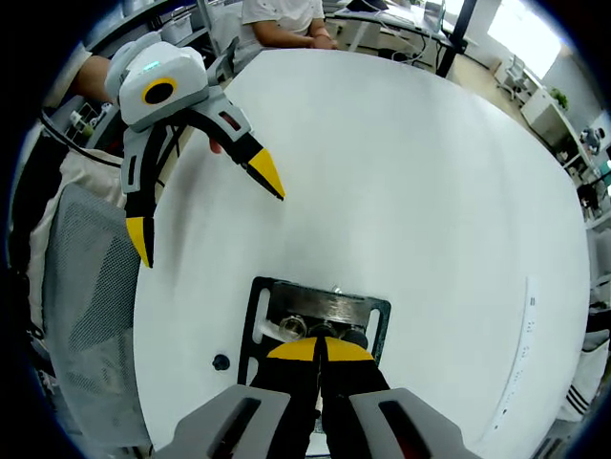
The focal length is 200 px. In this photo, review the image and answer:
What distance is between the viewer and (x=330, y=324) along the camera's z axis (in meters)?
0.144

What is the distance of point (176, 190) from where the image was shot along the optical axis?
229 mm

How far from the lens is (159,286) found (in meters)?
0.199

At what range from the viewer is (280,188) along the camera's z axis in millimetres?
178

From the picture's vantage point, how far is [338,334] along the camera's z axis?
13.9 centimetres

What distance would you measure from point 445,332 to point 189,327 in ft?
0.965

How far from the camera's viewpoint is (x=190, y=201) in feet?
0.734

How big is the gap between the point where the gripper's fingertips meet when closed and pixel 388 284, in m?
0.101

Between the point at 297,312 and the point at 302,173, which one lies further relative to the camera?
the point at 302,173

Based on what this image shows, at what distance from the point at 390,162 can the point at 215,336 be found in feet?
0.960

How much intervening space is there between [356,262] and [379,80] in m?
0.345

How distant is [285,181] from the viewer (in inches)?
8.85

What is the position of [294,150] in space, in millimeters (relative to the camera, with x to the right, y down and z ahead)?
(-26, -117, 235)

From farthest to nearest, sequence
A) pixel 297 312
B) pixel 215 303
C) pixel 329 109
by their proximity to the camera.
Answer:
pixel 329 109 > pixel 215 303 > pixel 297 312

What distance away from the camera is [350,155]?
23.2 centimetres

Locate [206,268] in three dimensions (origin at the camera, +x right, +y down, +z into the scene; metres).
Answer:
(-0.122, 0.028, 0.203)

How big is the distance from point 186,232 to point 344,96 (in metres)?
0.309

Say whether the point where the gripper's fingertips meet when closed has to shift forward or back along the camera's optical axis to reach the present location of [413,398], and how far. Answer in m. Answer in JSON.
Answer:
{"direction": "back", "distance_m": 0.078}

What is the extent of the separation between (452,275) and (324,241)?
0.510 feet

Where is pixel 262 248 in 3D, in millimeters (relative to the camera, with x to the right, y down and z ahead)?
(-56, 5, 207)

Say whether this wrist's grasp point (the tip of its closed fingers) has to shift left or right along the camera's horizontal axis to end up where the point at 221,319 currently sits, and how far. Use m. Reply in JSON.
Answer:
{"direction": "left", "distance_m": 0.105}

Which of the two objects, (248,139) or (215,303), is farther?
(215,303)

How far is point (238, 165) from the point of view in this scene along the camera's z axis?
232 mm

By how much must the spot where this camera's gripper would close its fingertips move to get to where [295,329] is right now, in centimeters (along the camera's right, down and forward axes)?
(-1.9, 0.3, 1.7)

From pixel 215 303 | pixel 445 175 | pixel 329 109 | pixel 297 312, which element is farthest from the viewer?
pixel 329 109

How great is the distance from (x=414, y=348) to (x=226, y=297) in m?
0.209

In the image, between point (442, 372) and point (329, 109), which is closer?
point (442, 372)
